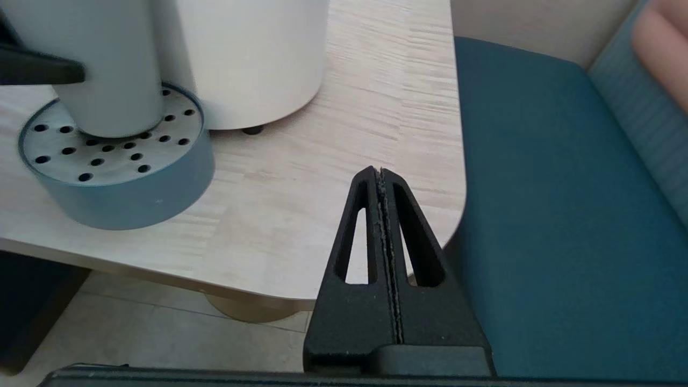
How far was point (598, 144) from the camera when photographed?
2.845 feet

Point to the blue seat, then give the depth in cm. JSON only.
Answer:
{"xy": [565, 215], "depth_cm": 71.0}

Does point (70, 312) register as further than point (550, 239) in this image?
Yes

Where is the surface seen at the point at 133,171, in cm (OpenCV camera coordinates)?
(-14.0, -1.5, 22.8)

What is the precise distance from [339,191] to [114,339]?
3.054 feet

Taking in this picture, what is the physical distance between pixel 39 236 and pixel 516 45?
54.71 inches

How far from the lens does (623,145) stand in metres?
0.873

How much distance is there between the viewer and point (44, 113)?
25.0 centimetres

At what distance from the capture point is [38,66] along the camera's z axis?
180 mm

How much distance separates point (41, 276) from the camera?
2.748 feet

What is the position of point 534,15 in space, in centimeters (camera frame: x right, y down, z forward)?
(62.9, -58.7, 113.0)

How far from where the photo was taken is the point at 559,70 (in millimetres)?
1086

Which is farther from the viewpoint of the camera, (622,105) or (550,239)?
(622,105)

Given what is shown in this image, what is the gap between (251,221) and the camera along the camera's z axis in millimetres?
270

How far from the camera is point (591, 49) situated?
1.167m

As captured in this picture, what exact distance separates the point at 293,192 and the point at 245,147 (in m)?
0.070

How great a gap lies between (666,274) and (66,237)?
35.87 inches
